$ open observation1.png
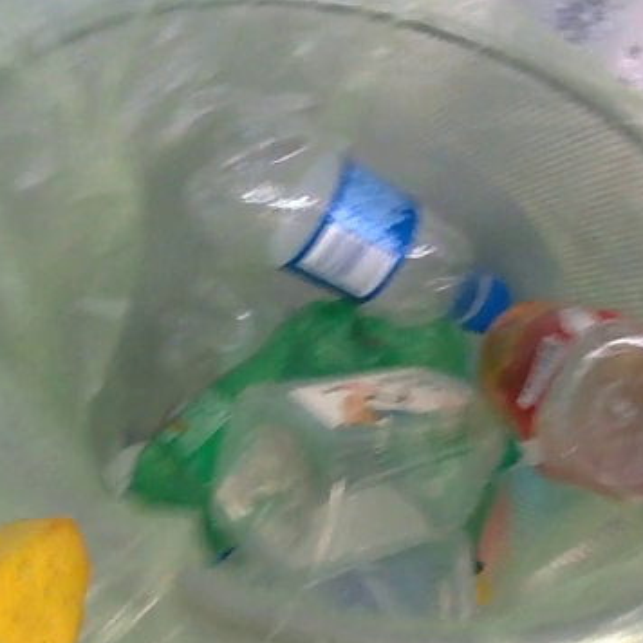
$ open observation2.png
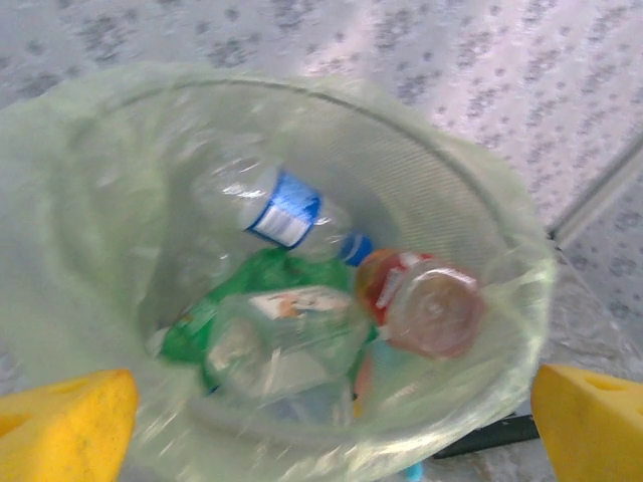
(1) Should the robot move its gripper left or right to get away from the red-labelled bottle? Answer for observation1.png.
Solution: left
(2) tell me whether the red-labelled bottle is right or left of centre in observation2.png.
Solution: right
